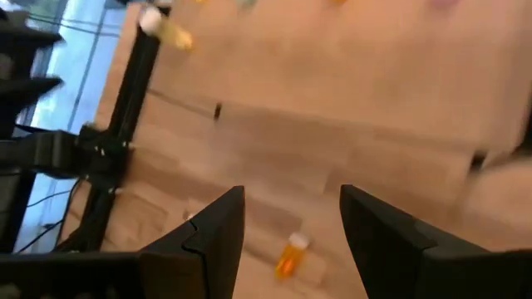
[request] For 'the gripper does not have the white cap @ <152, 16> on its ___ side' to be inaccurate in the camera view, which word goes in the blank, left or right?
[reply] Left.
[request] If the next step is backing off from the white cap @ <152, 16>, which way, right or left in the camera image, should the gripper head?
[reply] Right.
